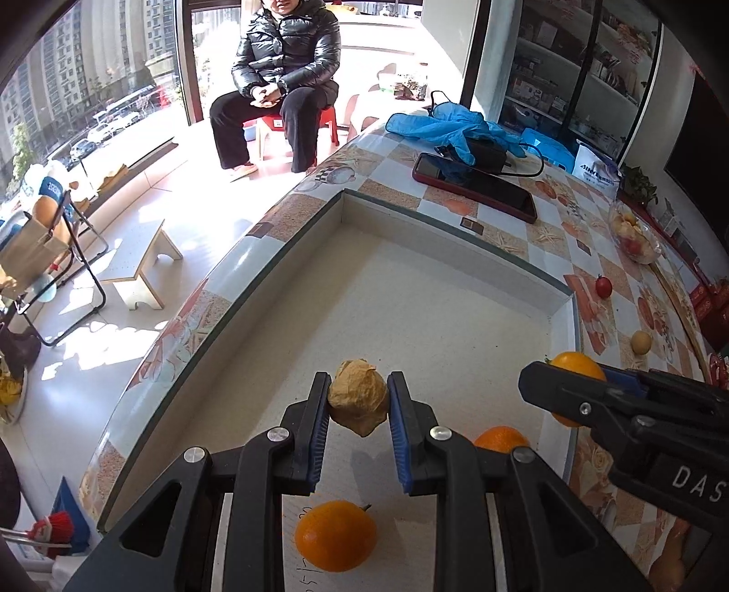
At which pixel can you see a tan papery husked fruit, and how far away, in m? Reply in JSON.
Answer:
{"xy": [358, 396], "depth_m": 0.102}

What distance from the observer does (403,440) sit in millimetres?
77

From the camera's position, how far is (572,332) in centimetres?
16.0

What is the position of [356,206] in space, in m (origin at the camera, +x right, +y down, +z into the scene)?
(-0.001, -0.083, 0.215)

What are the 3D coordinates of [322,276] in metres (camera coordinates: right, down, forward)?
(-0.025, -0.025, 0.199)

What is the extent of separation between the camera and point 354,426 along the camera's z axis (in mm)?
106

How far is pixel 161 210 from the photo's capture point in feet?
3.57

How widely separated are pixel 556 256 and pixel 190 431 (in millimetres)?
357

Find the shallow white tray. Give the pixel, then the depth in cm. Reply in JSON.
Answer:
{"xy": [425, 303], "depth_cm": 19.4}

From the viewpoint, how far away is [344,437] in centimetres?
13.9

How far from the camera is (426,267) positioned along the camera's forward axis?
213 millimetres

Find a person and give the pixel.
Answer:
(283, 68)

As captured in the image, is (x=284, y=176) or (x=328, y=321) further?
(x=284, y=176)

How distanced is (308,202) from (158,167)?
1.68 metres

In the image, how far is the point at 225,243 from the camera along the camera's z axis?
0.97m

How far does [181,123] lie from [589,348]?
7.291 feet

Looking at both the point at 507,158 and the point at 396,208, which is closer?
the point at 396,208

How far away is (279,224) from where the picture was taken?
0.738 ft

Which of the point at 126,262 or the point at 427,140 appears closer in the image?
the point at 427,140

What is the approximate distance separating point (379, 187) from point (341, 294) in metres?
0.15
